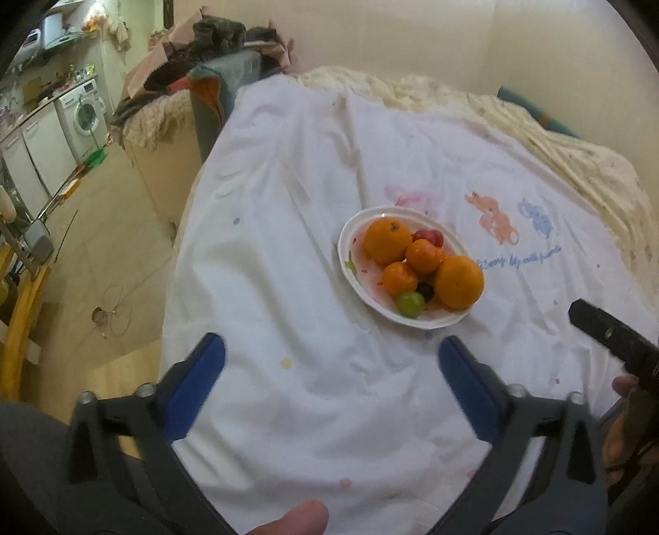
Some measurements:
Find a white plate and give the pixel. <350, 243>
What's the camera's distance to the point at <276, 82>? About 55.1 cm.
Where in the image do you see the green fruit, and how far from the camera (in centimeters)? <411, 303>, 26.9 cm
